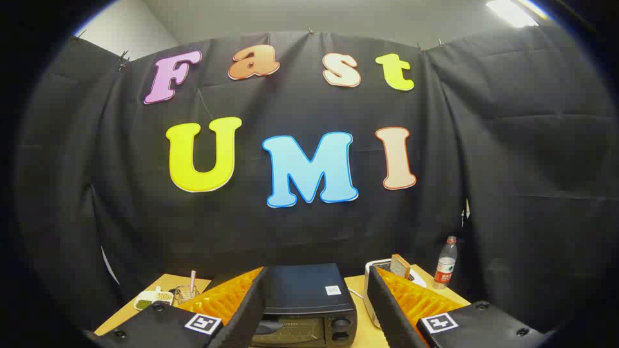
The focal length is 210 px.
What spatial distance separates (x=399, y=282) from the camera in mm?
104

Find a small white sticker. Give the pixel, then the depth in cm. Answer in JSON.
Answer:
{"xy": [333, 290], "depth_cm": 38.6}

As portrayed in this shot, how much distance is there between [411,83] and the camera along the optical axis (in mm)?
1010

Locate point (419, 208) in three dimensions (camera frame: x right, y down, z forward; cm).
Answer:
(53.3, 18.5, 92.0)

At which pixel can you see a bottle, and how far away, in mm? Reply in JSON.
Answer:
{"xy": [446, 262], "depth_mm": 531}

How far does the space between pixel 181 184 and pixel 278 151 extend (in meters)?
0.423

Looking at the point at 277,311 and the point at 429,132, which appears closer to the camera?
the point at 277,311

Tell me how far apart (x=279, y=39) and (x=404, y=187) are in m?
1.081

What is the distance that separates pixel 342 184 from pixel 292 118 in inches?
14.97

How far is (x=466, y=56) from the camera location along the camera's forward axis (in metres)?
0.790

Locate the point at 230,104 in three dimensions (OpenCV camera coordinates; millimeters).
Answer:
(-337, -344, 816)

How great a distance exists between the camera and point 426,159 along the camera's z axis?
3.054 feet

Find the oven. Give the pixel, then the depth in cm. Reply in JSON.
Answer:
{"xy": [304, 306], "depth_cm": 32.8}

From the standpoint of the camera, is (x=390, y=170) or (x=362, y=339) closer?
(x=362, y=339)

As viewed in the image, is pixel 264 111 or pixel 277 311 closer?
pixel 277 311

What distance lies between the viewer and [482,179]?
71.7 cm

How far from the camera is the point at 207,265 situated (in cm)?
71.9

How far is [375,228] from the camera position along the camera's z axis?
2.835 feet

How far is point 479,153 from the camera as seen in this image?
0.749 m

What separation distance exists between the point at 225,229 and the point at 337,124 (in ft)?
2.242
